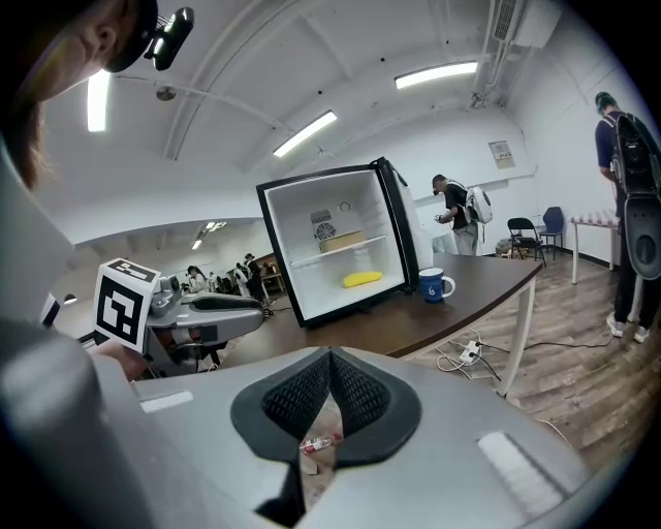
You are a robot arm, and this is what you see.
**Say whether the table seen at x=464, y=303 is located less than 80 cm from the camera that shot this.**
Yes.

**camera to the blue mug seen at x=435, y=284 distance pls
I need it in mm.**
Looks like 402 mm.

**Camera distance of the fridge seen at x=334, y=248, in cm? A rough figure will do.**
I'd estimate 56 cm.

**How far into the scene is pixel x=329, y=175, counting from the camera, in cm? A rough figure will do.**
It's roughly 47 cm from the lens.

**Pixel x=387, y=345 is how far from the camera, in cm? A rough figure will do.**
About 32 cm from the camera.

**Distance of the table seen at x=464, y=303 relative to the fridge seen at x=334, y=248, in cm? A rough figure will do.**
Around 45 cm, point to point.

